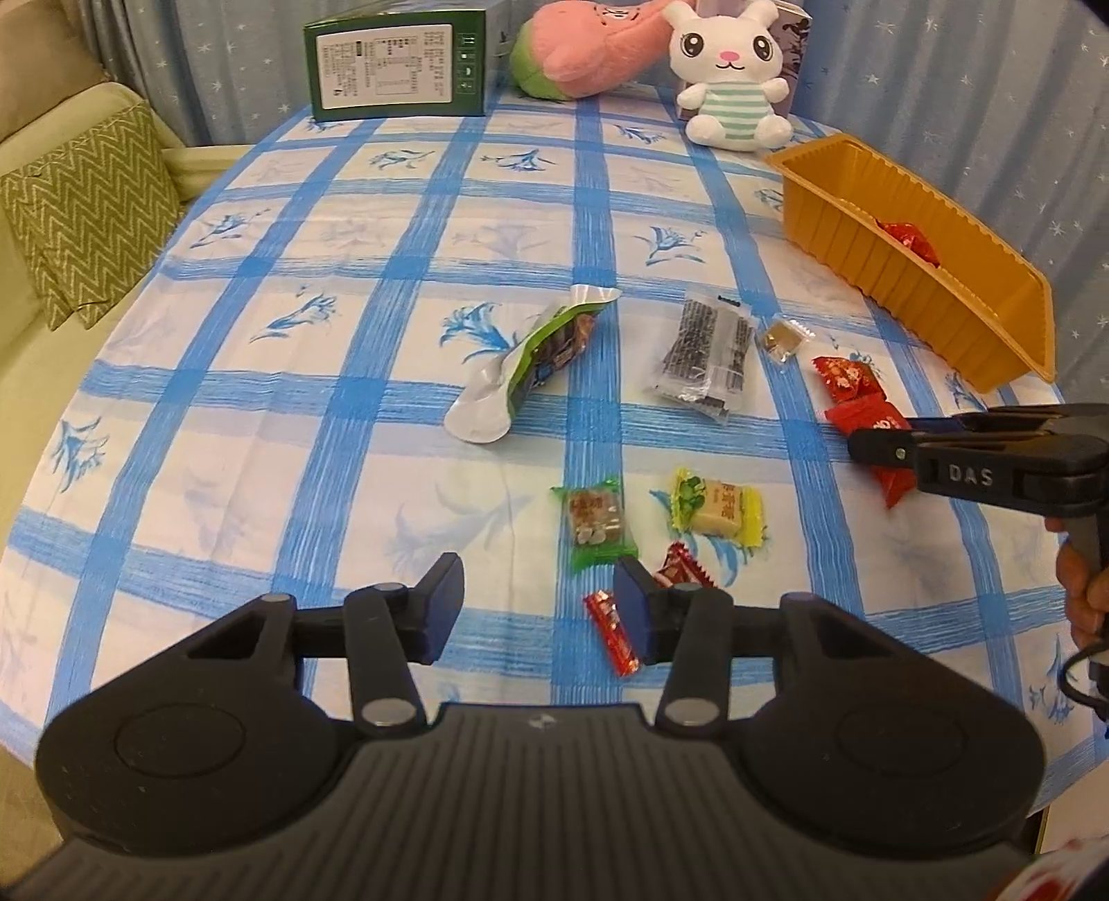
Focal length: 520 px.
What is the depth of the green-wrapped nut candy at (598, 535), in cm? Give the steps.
Real span: about 3.3 cm
Opposite edges: (588, 487), (605, 564)
Apparent span = sqrt((605 - 588)^2 + (564 - 487)^2) = 79 px
Distance = focal length * real span / apparent span = 520 * 3.3 / 79 = 21.7 cm
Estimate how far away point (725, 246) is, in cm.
36.0
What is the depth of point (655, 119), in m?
0.519
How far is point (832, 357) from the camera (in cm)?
27.8
